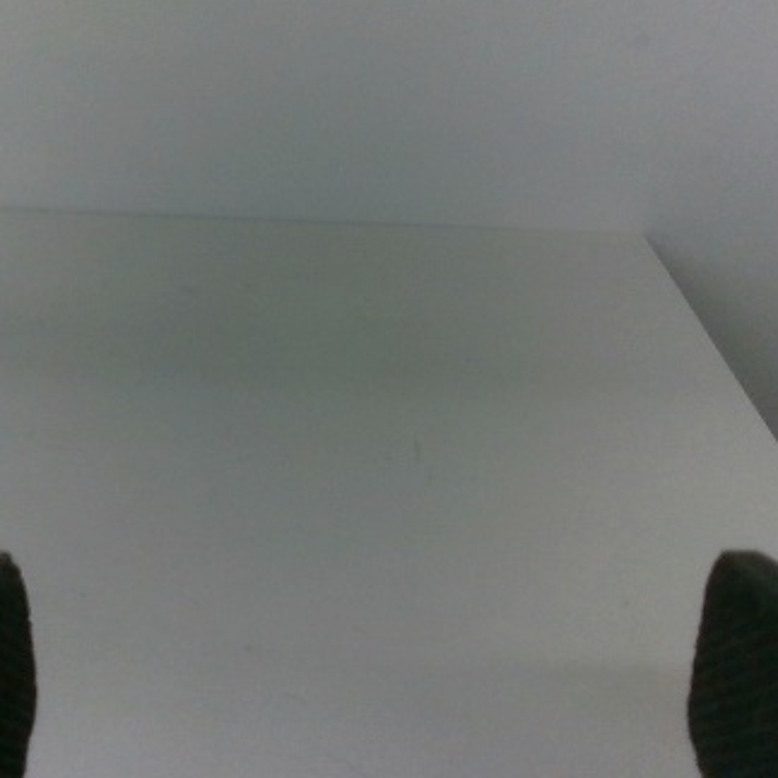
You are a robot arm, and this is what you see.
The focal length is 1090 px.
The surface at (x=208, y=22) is 4.6 inches above the table.
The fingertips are 6.3 inches off the table.
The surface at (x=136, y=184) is 0.9 inches above the table.
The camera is 9.6 inches above the table.
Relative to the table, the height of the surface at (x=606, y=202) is 0.9 inches.
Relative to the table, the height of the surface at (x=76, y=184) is 0.8 inches.
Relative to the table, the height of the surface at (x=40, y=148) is 1.7 inches.
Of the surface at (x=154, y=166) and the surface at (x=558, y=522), the surface at (x=558, y=522) is lower.
